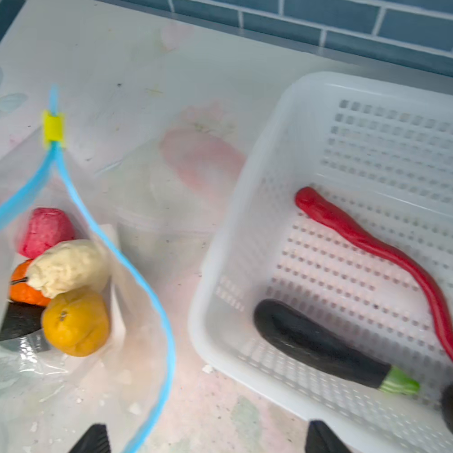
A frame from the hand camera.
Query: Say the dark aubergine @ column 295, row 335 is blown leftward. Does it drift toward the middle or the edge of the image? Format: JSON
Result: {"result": "the middle"}
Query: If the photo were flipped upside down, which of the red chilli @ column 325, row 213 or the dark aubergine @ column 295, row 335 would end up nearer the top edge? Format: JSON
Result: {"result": "the dark aubergine"}
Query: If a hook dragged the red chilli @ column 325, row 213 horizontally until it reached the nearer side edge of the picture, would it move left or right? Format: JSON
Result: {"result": "right"}
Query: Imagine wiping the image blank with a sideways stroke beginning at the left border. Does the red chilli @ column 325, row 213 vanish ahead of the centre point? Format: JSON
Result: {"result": "no"}
